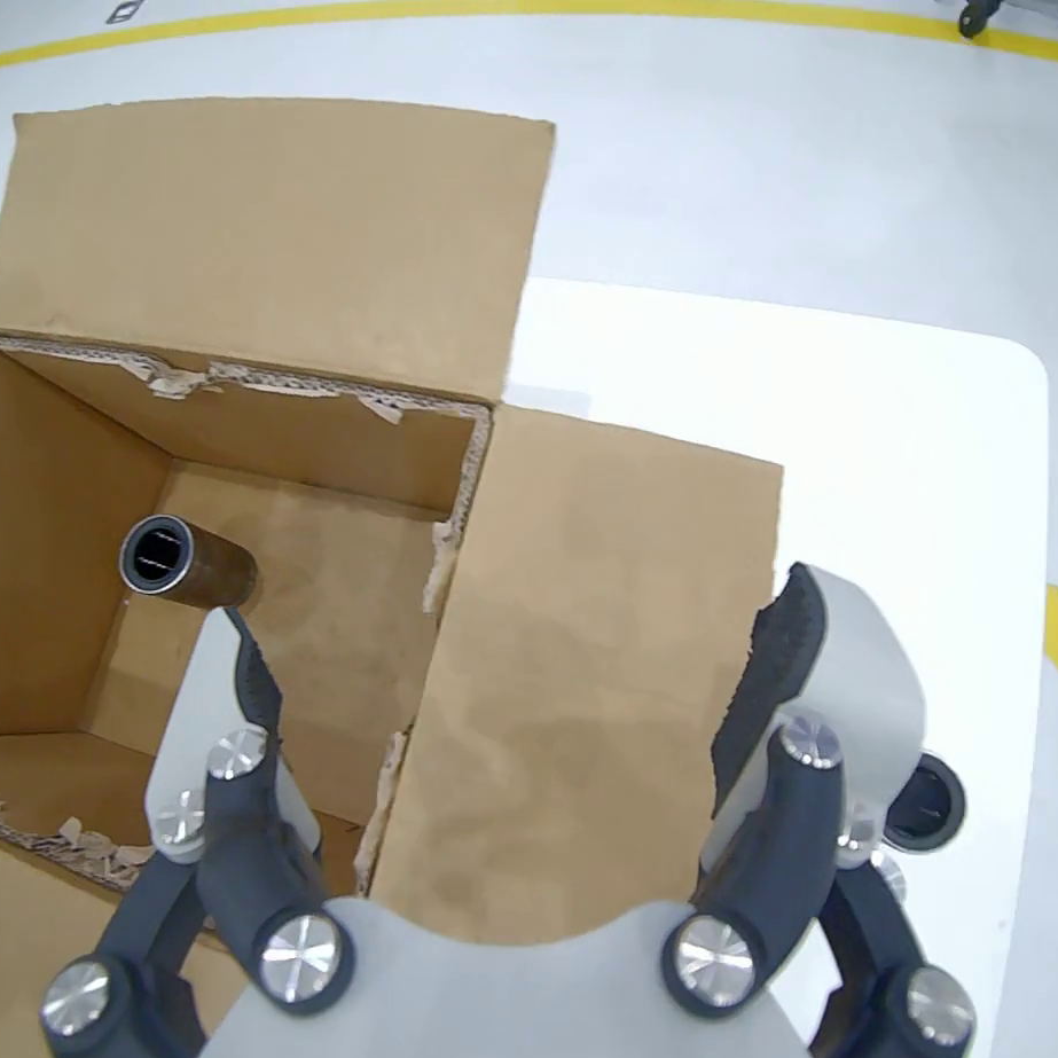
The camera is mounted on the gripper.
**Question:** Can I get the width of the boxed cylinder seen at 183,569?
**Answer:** 4.8 centimetres.

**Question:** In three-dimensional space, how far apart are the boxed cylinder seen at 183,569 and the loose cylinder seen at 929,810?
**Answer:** 43.6 centimetres.

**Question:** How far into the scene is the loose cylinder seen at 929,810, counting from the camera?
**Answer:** 26.5 centimetres.

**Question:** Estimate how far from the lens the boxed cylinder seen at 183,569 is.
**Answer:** 32.3 centimetres.

